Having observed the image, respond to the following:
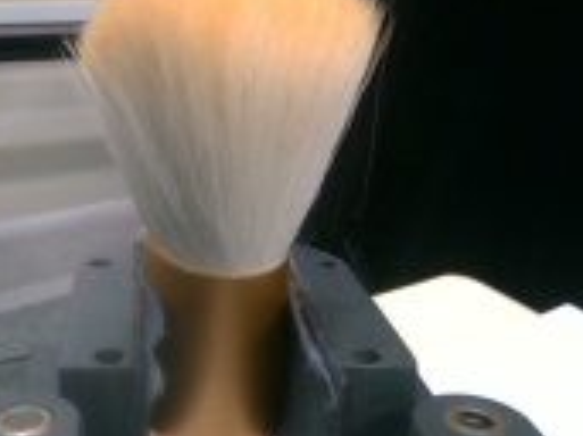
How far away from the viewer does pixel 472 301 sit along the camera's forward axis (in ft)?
2.263

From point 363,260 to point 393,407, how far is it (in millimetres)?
1622

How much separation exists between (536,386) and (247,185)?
51.0cm

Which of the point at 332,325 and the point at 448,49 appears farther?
the point at 448,49

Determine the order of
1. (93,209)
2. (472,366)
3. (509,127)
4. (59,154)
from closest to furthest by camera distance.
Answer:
(472,366)
(509,127)
(59,154)
(93,209)

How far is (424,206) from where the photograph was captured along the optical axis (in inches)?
62.16

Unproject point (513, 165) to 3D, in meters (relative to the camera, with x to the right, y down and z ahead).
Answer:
(0.384, -0.092, 1.437)

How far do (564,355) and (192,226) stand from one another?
1.842 ft

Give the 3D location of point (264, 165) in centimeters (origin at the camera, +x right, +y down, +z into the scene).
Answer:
(-0.3, -0.6, 8.3)

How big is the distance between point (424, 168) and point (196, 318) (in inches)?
58.64

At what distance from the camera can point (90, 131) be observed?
160.9cm

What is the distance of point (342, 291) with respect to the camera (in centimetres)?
9.8

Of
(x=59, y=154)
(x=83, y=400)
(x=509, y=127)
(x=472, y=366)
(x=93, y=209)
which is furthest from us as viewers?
(x=93, y=209)

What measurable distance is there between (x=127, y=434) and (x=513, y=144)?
142.4cm

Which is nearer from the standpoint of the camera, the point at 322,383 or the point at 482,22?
the point at 322,383

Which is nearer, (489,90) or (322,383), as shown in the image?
(322,383)

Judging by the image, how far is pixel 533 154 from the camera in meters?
1.404

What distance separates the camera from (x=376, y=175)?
5.392 ft

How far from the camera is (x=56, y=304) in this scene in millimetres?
1724

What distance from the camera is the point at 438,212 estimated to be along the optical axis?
156.2 centimetres

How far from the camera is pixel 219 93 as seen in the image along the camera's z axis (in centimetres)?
7.9

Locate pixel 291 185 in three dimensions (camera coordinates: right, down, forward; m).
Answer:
(0.000, -0.004, 0.086)

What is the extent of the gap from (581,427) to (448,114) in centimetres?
105.4
